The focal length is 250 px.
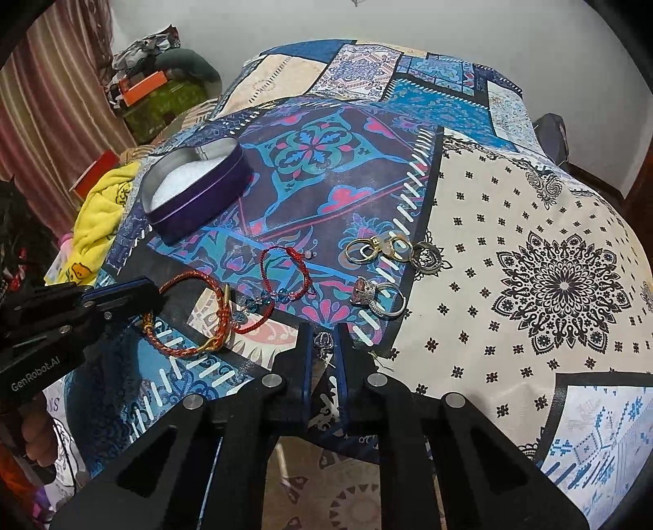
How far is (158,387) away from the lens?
107mm

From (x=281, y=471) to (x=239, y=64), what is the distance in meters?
1.802

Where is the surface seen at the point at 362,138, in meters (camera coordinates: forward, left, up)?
(0.190, -0.037, 0.111)

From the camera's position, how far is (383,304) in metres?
0.133

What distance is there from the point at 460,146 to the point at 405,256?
0.423 feet

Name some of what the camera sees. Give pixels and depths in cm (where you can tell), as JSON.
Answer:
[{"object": "pink stone ring", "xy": [377, 295]}, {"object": "earring", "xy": [324, 340], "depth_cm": 12.2}, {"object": "red cord bracelet", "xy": [285, 270]}]

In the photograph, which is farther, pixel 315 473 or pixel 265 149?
pixel 265 149

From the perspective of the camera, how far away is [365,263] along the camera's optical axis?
0.152 metres

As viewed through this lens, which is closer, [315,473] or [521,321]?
[315,473]

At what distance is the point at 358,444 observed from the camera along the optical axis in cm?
9.0

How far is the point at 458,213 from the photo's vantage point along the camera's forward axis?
157 millimetres

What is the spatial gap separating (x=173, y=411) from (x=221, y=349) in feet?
0.219

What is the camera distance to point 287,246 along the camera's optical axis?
0.162m

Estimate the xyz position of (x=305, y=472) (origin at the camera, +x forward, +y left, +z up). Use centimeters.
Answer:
(8.4, 0.6, -8.9)

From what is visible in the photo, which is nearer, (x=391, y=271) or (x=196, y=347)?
(x=196, y=347)

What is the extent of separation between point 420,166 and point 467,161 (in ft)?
0.152

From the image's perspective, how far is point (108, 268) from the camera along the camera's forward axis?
0.191m

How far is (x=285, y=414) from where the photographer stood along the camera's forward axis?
0.224ft
